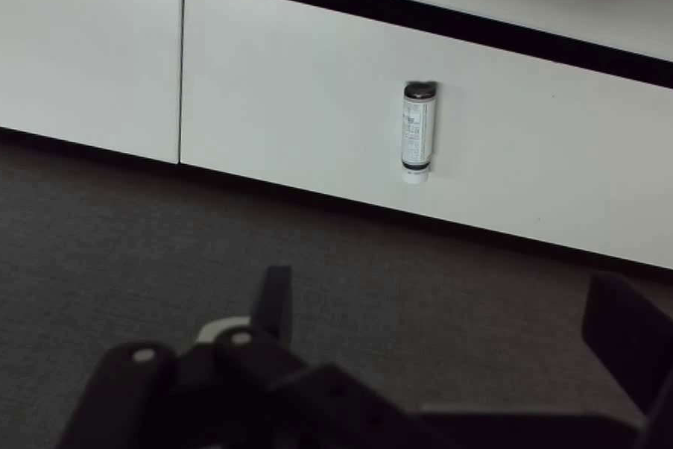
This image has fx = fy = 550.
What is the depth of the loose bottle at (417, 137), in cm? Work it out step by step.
True size ≈ 8.1 cm
Edges: (414, 184), (421, 82)
Apparent size = √((421 − 414)² + (184 − 82)²) = 102 px
Distance = focal length × true size / apparent size = 550 × 8.1 / 102 = 43.7 cm
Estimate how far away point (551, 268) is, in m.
0.498
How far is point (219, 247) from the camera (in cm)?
44.9
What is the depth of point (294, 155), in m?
0.465
